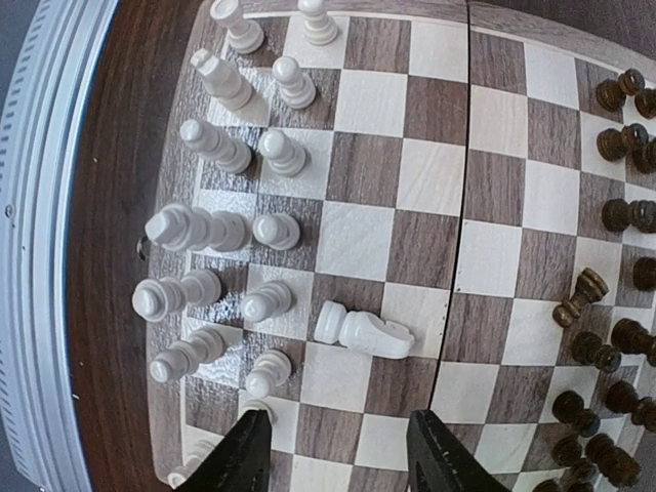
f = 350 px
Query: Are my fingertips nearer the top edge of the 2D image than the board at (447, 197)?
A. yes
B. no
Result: B. no
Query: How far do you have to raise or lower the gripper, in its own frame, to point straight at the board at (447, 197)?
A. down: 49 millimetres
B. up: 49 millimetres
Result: B. up: 49 millimetres
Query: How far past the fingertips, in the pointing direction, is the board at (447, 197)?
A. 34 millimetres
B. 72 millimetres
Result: B. 72 millimetres
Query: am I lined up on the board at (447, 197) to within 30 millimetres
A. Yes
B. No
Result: B. No
